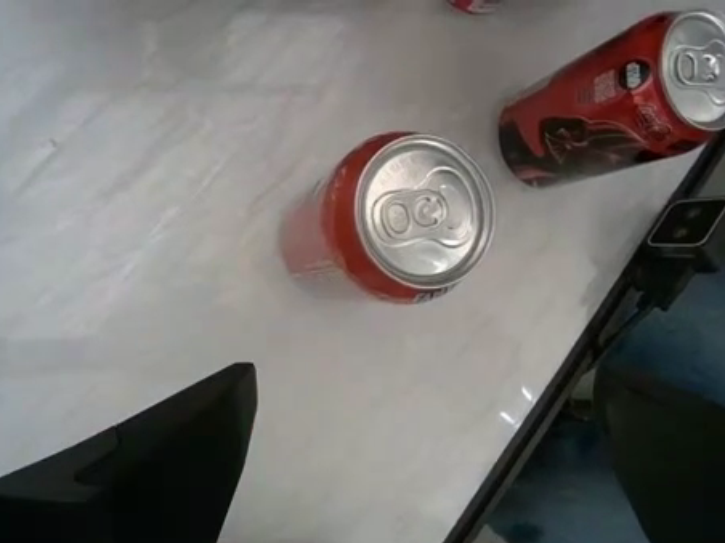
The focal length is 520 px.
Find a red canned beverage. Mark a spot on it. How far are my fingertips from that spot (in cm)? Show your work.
Where the fingertips would meet: at (421, 384), depth ≈ 11.0 cm
Red canned beverage: at (634, 104), depth ≈ 22.8 cm
Ahead = object depth - fingertip depth = 22.8 - 11.0 = 11.8 cm
Right of the fingertips ≈ 10.6 cm
Down from the fingertips ≈ -10.3 cm
Total distance = √(ahead² + right² + down²) = √(11.8² + 10.6² + (-10.3)²) = 18.9 cm
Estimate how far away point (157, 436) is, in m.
0.071
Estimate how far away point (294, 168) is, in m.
0.287
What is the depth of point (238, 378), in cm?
9.6
